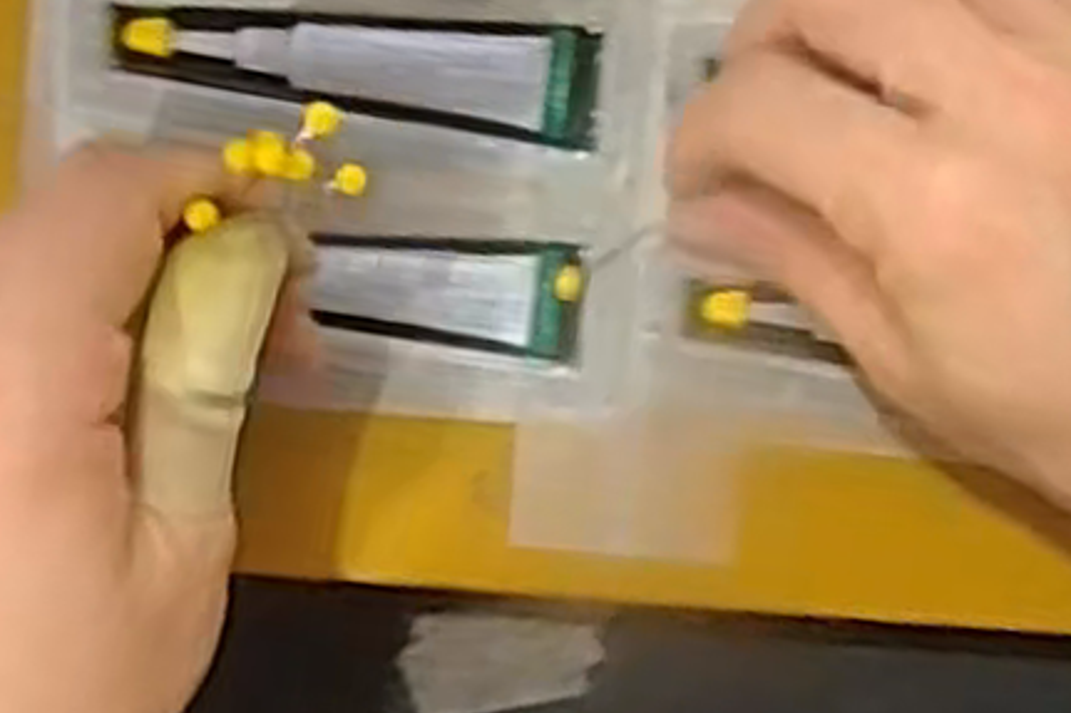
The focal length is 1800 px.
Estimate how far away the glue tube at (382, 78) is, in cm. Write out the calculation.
Opposite edges: (111, 60), (597, 90)
True size ≈ 9.2 cm
Size in the image = √((597 - 111)² + (90 - 60)²) = 487 px
Distance from the camera = focal length × true size / size in the image = 1800 × 9.2 / 487 = 34.0 cm
